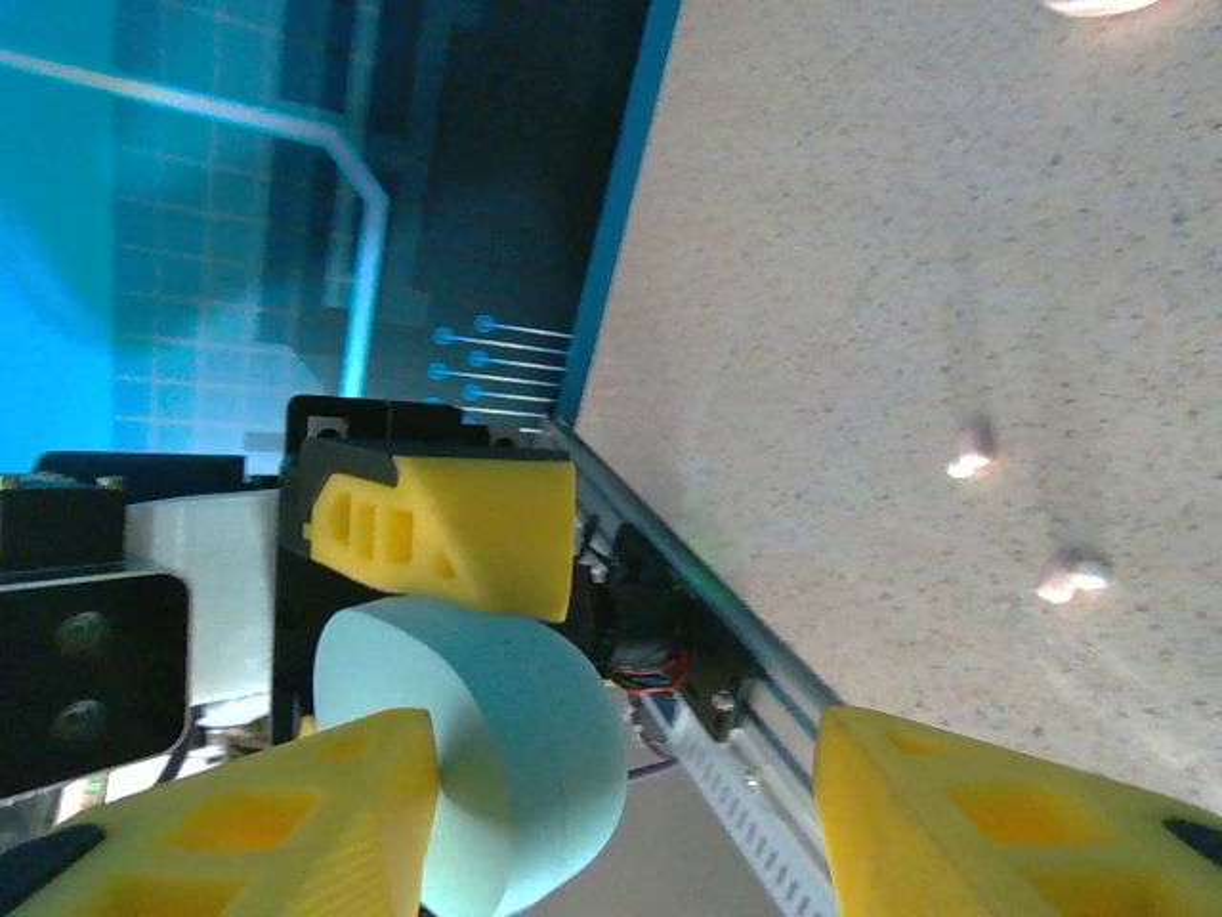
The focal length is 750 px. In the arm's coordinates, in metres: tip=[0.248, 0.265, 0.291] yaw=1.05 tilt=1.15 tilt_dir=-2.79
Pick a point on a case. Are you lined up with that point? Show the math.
Case: at (478, 747)
Where the gripper would land if lowered vertically: right of the picture
Offset right in the picture ≈ -0.010 m
Offset up in the picture ≈ -0.001 m
Picture right, in the arm's axes = (cos(yaw), sin(yaw)) = (cos(1.05), sin(1.05)) = (0.498, 0.867)
Picture up, in the arm's axes = (-sin(yaw), cos(yaw)) = (-0.867, 0.498)
Move = offset right · picture right + offset up · picture up = -0.010 · (0.498, 0.867) + (-0.001) · (-0.867, 0.498) = (-0.004, -0.009) m
New position = tip + move = (0.248, 0.265) + (-0.004, -0.009) = (0.244, 0.256) m
Length of the move = √((-0.004)² + (-0.009)²) = 0.010 m
Lined up (within 0.02 m)? 0.010 < 0.02, so yes
